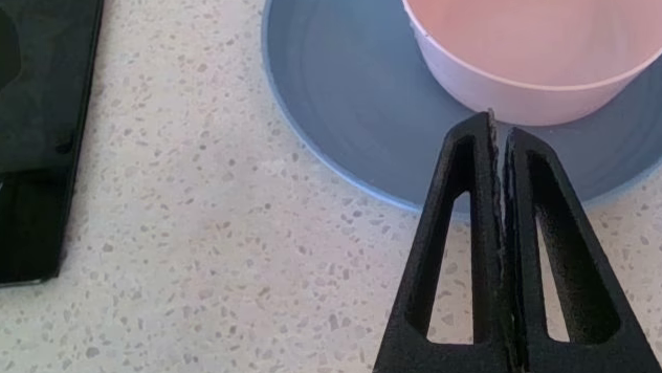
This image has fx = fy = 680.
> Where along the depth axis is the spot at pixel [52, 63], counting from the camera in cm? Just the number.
34.1
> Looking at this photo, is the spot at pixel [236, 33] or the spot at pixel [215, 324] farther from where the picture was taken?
spot at pixel [236, 33]
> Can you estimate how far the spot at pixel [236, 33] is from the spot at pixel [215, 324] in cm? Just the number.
14.4
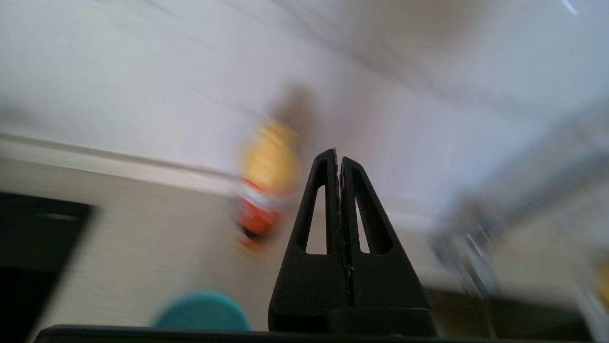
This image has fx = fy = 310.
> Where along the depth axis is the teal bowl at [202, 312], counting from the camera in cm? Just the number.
35.7
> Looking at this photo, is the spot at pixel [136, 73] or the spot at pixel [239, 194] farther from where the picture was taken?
spot at pixel [239, 194]
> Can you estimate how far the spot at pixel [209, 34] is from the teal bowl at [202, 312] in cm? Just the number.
29.9
